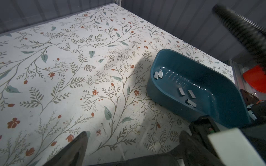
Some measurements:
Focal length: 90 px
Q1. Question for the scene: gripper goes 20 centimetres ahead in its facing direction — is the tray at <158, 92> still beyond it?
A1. No

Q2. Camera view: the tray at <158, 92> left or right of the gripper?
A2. right

